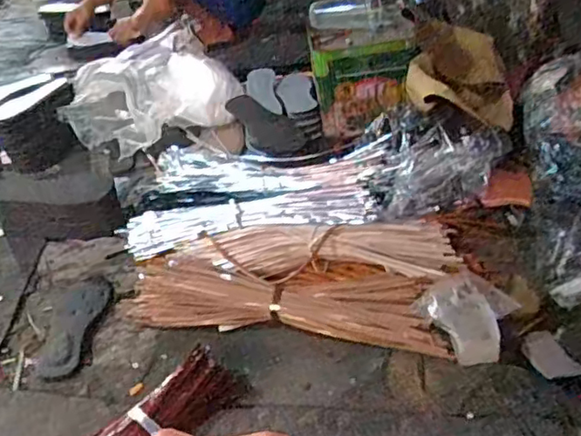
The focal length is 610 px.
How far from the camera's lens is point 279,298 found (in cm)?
101.8

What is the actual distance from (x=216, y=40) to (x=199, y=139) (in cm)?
53.6

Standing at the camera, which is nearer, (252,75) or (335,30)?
(335,30)

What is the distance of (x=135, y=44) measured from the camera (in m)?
1.89

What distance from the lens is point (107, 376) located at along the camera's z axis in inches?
38.44

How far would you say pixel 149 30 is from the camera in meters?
1.91

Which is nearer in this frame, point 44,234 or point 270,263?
point 270,263

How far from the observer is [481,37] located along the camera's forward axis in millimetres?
1408

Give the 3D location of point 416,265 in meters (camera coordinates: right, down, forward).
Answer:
(0.216, 0.082, 1.051)

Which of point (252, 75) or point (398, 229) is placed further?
point (252, 75)

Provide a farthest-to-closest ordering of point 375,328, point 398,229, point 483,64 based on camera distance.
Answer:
point 483,64, point 398,229, point 375,328

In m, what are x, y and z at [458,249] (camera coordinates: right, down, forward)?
(0.294, 0.056, 1.073)

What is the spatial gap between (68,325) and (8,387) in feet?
0.47

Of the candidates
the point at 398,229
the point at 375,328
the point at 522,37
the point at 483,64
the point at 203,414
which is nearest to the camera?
the point at 203,414

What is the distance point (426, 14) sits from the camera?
1826 millimetres

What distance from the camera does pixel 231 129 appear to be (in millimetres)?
1474

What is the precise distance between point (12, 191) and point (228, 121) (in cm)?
53.9

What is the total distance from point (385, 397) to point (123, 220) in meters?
0.70

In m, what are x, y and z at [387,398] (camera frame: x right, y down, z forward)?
(0.138, 0.257, 0.870)

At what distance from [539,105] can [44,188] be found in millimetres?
1093

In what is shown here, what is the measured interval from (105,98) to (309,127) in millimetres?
500

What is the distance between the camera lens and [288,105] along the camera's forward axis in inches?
56.21

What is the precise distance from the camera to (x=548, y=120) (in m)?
1.07
